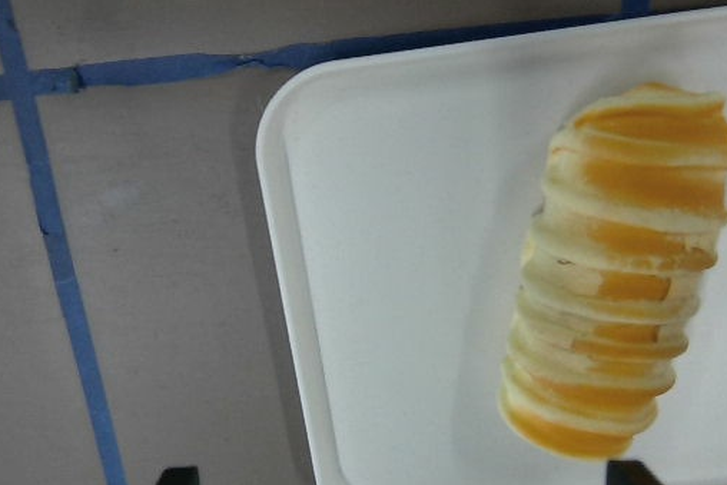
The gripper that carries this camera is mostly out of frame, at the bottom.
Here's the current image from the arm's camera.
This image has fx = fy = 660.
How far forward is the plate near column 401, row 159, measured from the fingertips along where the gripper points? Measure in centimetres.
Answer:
Roughly 11.1 centimetres ahead of the tips.
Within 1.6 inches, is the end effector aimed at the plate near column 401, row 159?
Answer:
No.
